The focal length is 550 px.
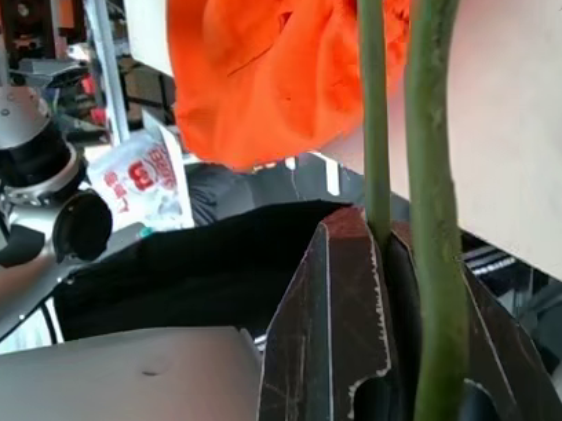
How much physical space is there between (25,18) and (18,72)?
0.028m

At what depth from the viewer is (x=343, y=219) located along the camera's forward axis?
0.269 ft

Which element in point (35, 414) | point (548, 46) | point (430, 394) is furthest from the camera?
point (35, 414)

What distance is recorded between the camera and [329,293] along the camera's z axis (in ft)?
0.217

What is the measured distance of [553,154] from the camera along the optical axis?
13.1 centimetres

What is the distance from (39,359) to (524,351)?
0.303 meters

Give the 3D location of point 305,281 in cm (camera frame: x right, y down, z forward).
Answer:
(0.3, 0.9, 7.1)

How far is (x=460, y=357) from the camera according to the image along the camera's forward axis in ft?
0.194

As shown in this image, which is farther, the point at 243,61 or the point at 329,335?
the point at 243,61

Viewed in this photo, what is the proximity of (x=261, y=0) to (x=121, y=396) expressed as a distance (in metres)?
0.200

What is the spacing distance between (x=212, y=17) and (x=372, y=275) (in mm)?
231

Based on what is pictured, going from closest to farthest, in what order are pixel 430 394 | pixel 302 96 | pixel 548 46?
1. pixel 430 394
2. pixel 548 46
3. pixel 302 96

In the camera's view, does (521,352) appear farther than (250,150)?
No

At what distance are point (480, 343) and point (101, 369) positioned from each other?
272 mm

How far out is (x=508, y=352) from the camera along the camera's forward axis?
6.1 centimetres

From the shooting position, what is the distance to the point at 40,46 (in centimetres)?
29.6

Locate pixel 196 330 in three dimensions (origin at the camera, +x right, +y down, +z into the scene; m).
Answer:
(-0.049, 0.071, 0.331)

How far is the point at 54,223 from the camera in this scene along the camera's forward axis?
44.1 cm

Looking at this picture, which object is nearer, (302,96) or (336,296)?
(336,296)

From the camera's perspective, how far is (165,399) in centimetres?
27.4

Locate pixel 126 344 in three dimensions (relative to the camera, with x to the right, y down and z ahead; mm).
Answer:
(-86, 75, 315)

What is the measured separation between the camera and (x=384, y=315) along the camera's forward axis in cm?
6.3
